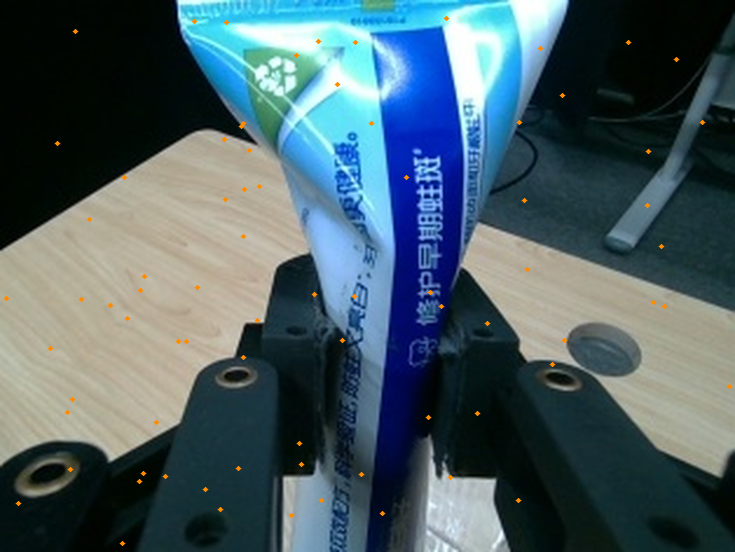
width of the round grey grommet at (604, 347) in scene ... 2 inches.
